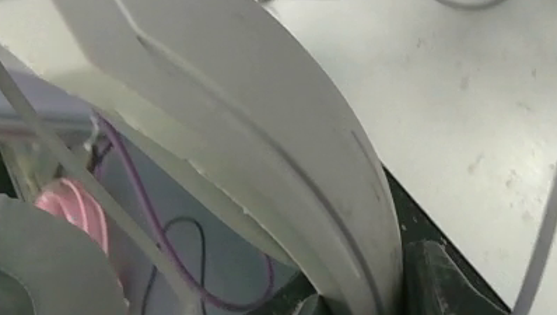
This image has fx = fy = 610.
ok so the spot at pixel 440,293 and the spot at pixel 139,291, which one is further away from the camera in this shot -> the spot at pixel 139,291
Using depth, how far is the spot at pixel 139,291 from the spot at pixel 501,58? -> 23.9 in
What distance separates the spot at pixel 526,235 from the spot at pixel 130,77? -> 16.8 in
Any idea how far the spot at pixel 248,269 is from the spot at pixel 389,238? -> 23.9 in
I need to know: is the spot at pixel 526,235 over 8 in from the camera? -> yes
For this image, determine the depth of the spot at pixel 130,77. -> 3.1 in
